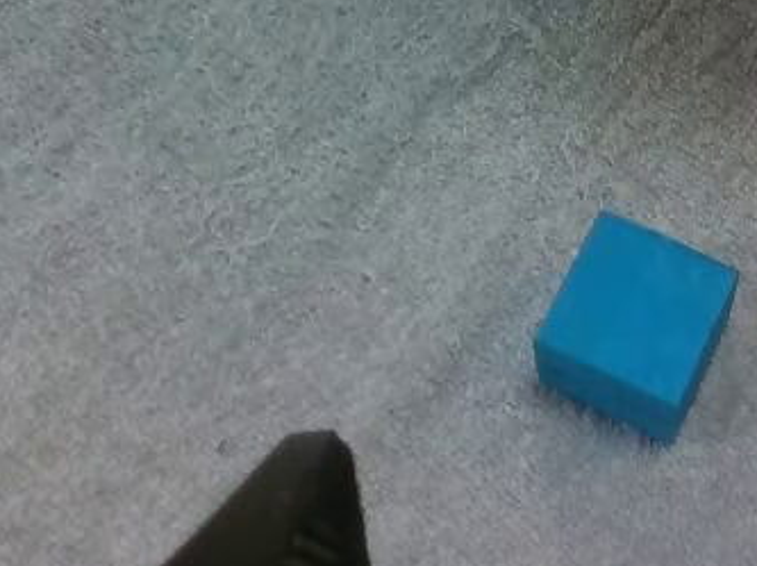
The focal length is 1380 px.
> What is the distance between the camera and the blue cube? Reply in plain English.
About 34.4 cm from the camera.
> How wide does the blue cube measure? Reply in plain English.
Just about 4.1 cm.
